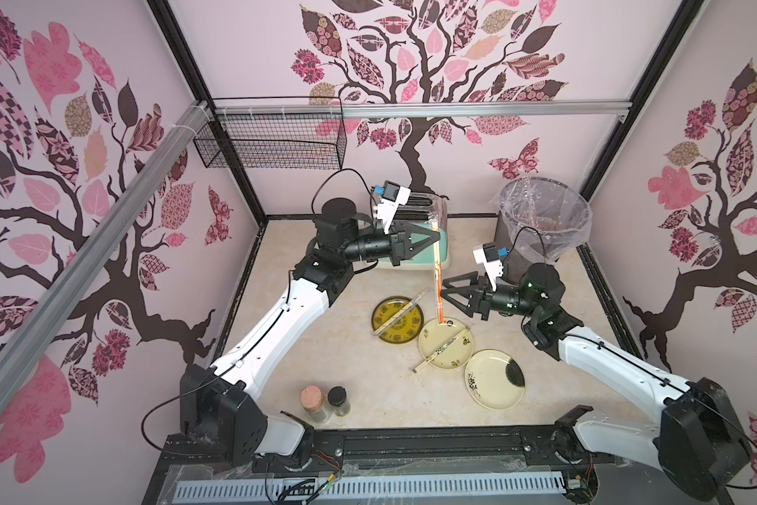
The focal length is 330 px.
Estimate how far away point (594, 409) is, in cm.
66.4
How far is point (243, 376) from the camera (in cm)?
41.8
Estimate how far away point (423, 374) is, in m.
0.866
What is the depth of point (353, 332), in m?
0.944
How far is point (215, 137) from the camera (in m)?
0.971
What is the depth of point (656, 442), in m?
0.475
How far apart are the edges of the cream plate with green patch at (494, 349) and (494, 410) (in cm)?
14.9
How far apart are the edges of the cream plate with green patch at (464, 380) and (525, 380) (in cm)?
15.4
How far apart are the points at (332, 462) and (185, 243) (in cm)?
63.9
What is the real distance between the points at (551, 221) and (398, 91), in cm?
59.6
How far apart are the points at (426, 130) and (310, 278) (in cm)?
68.1
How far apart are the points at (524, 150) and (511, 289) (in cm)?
62.0
